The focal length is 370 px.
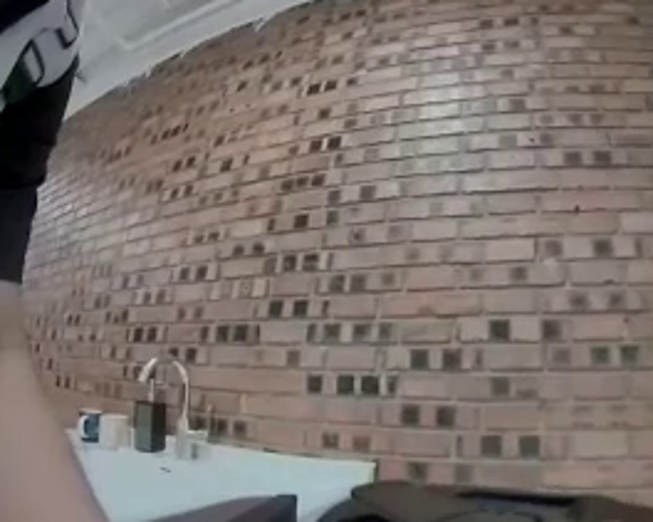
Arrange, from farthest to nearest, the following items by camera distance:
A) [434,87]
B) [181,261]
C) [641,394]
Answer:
[181,261] > [434,87] > [641,394]

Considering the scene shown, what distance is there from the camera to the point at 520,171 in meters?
0.789

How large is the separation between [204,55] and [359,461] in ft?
5.831

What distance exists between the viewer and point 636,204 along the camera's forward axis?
2.057 feet

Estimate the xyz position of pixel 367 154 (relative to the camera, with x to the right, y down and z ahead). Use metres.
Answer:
(0.099, -0.286, 1.020)

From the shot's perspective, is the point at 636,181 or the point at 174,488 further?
the point at 174,488

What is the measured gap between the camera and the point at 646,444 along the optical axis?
462mm

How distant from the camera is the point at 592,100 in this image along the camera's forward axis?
0.766 meters

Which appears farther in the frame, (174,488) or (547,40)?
(547,40)

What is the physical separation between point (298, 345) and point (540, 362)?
56.2 centimetres

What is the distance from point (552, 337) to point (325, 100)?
3.165ft

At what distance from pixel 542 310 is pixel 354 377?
0.435 metres

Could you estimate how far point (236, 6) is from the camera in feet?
5.365

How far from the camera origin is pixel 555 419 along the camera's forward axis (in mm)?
572

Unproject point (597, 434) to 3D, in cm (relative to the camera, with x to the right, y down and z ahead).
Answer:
(48.6, 32.4, 52.0)

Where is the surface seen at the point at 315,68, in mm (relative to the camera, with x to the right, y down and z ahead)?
(-68, -649, 1280)

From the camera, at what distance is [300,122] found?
1.197m

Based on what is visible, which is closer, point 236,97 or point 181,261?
point 181,261

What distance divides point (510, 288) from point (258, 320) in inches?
24.91

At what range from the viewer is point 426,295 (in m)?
0.796

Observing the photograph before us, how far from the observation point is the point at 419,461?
68.1 centimetres

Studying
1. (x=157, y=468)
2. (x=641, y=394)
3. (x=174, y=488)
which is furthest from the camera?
(x=157, y=468)

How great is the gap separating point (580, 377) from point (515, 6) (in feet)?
3.778
